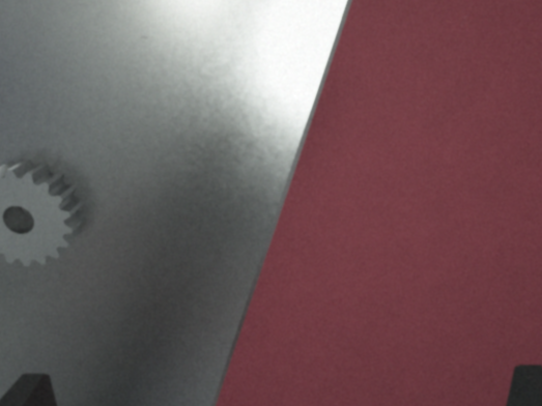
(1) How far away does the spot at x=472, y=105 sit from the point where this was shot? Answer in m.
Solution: Approx. 0.794 m.
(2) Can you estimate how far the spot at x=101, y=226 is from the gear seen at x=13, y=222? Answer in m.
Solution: Approx. 0.031 m.
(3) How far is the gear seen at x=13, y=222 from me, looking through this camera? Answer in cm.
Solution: Approx. 17.7 cm.
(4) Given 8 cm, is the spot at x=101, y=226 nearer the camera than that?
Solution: No.
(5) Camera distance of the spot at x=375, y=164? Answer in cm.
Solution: Approx. 83.8 cm.
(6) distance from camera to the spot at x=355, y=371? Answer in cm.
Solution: Approx. 101.5 cm.
